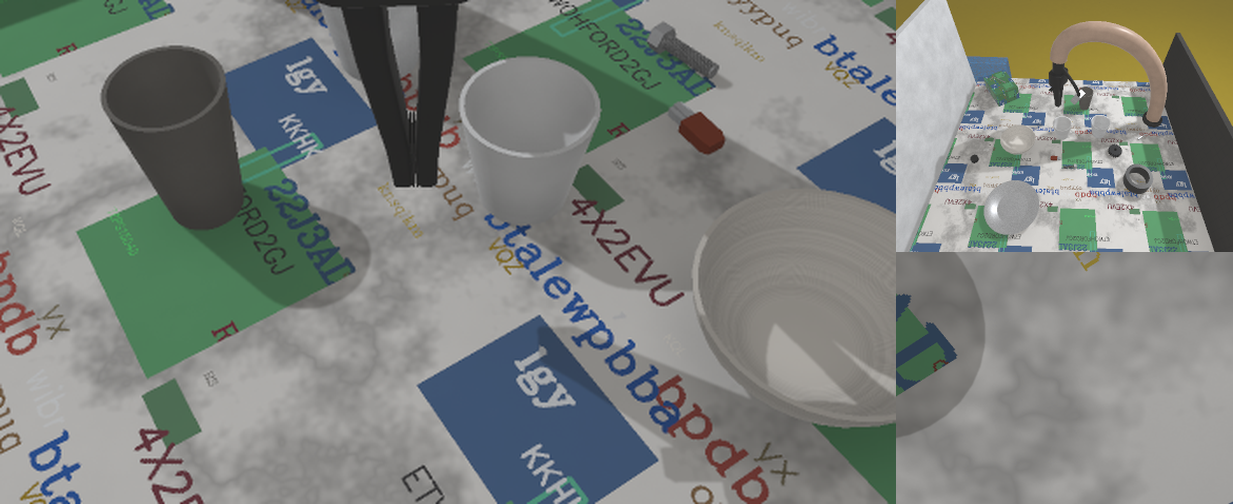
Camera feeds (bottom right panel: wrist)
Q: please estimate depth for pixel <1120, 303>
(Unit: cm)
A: Approximately 19.4 centimeters.
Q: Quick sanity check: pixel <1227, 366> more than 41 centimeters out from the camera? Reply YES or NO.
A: NO
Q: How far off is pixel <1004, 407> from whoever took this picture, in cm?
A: Estimated at 21.0 centimeters.
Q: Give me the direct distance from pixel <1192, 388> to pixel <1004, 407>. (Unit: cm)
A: Around 5.5 centimeters, point to point.
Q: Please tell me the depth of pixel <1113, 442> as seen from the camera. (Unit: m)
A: 0.215 meters or so.
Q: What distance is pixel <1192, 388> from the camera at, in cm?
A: Roughly 20.5 centimeters from the viewpoint.
